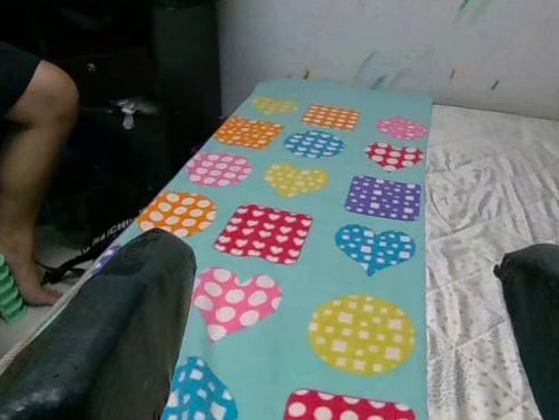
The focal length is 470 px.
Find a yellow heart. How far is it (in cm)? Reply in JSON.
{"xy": [289, 180], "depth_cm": 91.5}
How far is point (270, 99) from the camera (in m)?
1.237
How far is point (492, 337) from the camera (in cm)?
61.1
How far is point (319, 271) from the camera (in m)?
0.700
